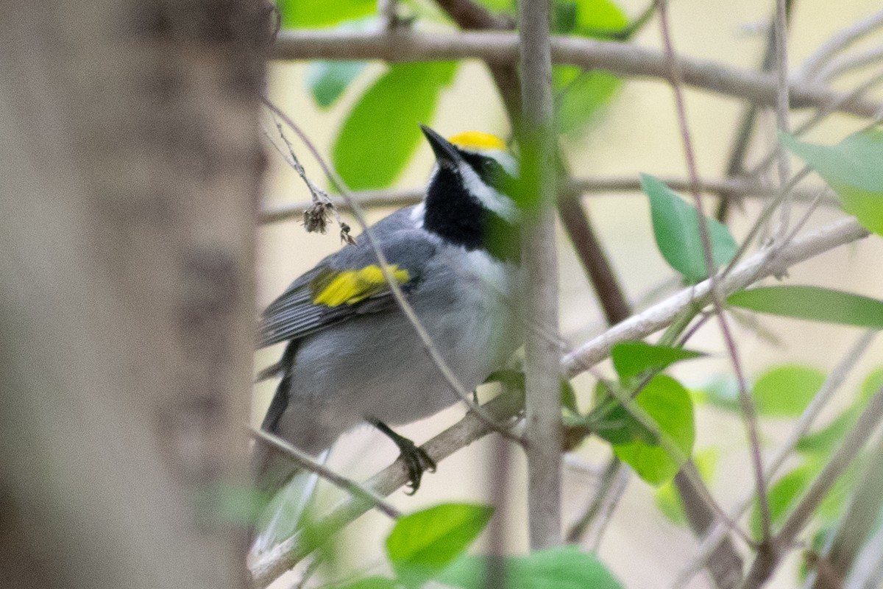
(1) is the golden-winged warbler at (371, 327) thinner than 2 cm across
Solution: no
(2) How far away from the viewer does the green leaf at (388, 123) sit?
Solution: 36.7 cm
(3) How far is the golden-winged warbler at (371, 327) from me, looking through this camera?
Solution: 36.3 cm
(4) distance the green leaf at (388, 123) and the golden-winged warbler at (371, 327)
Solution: 5.3 cm
